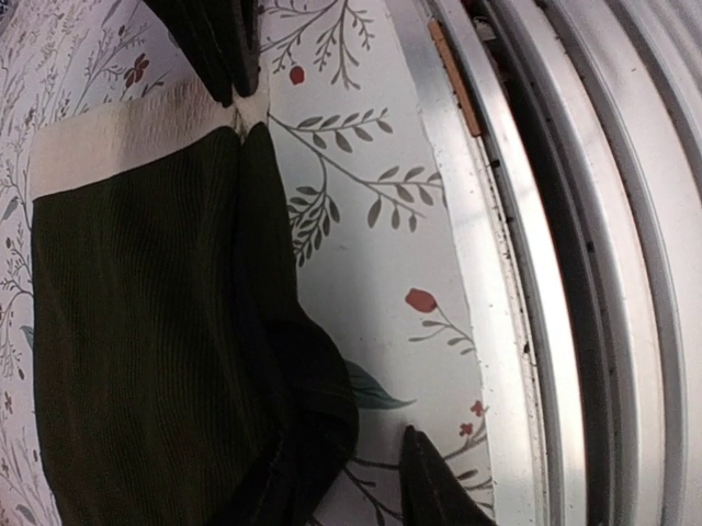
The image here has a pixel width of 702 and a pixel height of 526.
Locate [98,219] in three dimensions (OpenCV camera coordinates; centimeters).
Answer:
(-10.0, -1.5, 12.6)

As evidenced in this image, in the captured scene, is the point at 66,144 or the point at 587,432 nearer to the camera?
the point at 587,432

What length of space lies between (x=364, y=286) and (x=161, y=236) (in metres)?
0.071

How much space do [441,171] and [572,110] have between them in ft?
0.155

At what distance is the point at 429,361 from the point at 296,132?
8.2 cm

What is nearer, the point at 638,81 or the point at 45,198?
the point at 638,81

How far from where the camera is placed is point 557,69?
9.7cm

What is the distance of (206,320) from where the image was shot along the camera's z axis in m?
0.109

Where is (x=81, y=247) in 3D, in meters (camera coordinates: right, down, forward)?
(-0.110, -0.005, 0.127)

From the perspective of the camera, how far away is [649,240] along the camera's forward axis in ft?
0.275

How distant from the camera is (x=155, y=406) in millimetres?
109

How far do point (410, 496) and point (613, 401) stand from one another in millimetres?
69

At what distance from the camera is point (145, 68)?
146mm

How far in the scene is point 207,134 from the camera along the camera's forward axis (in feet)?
0.384

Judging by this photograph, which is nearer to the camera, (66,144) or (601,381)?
(601,381)

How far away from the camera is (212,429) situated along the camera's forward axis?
10.2 cm

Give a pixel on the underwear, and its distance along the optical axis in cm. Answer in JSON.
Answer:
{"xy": [144, 330], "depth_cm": 11.5}

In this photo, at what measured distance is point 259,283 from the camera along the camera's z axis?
0.108 metres
